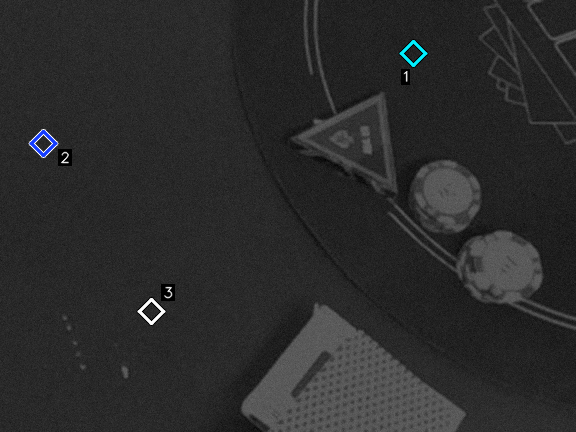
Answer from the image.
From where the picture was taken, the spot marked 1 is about 0.499 metres away.
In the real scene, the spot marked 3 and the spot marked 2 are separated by 0.115 metres, point to point.
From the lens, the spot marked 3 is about 0.410 metres away.
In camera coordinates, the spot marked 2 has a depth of 0.442 metres.
